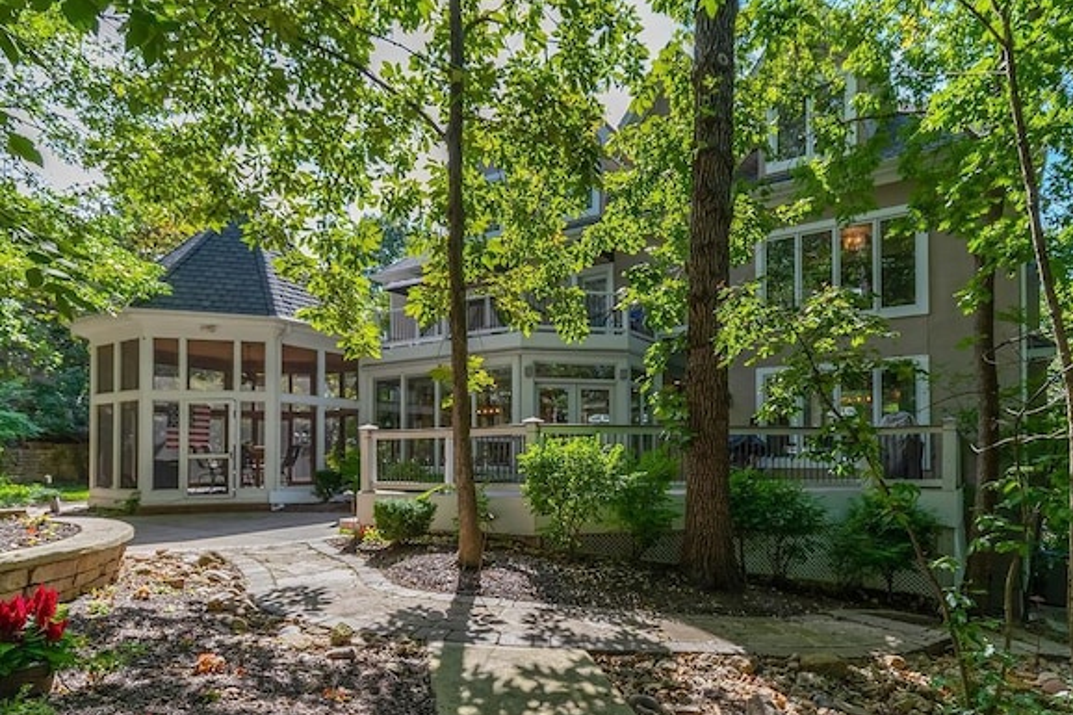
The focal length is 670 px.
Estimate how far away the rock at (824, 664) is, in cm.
446.1
